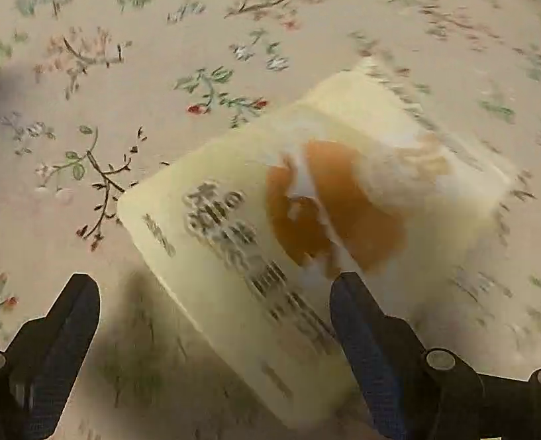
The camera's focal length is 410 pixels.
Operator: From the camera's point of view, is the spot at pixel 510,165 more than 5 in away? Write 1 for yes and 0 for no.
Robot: 1
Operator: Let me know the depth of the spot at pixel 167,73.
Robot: ~18.3 cm
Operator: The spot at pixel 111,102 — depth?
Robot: ~17.5 cm
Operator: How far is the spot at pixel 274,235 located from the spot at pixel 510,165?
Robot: ~12.7 cm
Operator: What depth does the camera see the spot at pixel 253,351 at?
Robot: ~13.8 cm
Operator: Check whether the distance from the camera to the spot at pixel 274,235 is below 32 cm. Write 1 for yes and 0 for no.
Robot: 1
